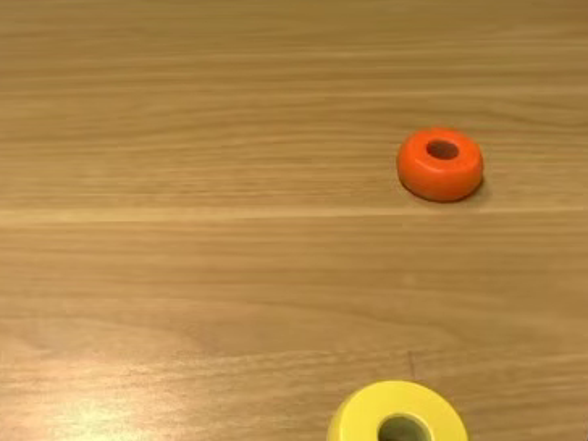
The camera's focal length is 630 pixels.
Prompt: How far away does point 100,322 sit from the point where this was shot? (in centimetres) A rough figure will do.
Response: I'd say 26 cm.

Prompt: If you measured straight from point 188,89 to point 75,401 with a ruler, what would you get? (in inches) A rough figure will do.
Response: 9 in or so.

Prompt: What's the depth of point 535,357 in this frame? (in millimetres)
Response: It's 255 mm away.

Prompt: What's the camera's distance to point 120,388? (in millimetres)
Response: Roughly 238 mm.

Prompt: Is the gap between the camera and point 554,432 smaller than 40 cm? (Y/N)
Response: Y

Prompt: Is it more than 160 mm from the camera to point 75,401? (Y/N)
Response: Y

